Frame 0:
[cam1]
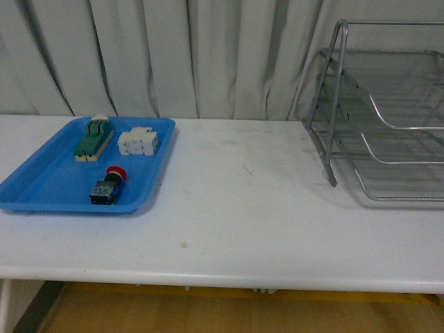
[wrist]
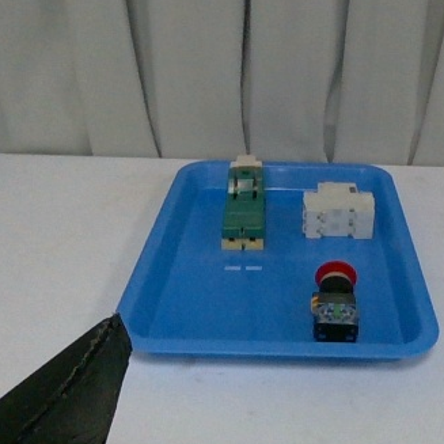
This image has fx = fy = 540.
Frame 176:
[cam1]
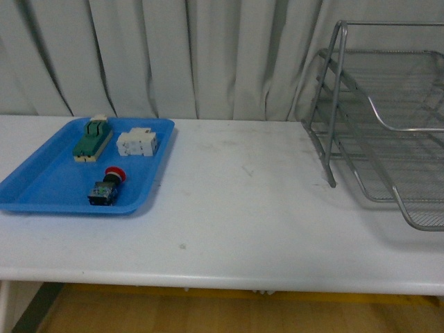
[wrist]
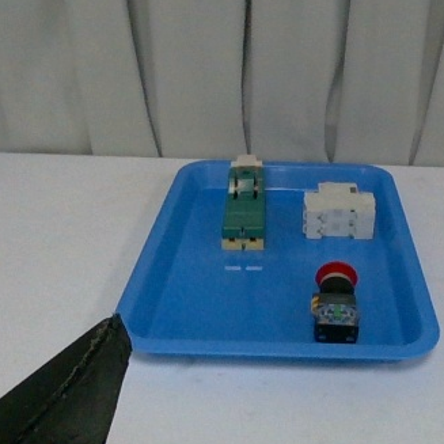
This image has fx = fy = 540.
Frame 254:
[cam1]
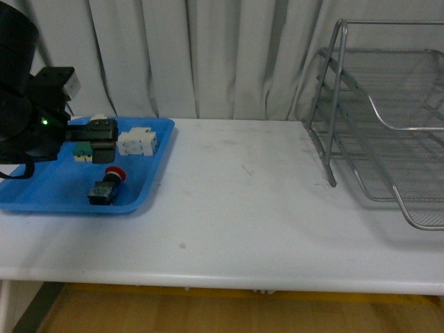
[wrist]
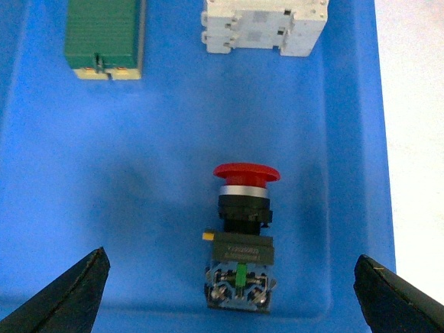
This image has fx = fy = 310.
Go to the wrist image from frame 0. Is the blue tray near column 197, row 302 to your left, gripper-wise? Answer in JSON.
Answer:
{"answer": true}
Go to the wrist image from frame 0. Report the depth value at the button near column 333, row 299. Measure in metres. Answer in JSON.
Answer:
{"answer_m": 0.455}
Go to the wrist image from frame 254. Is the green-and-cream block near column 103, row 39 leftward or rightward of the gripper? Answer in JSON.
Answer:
{"answer": "left"}
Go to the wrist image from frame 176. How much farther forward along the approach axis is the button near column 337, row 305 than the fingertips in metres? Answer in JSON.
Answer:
{"answer_m": 0.270}
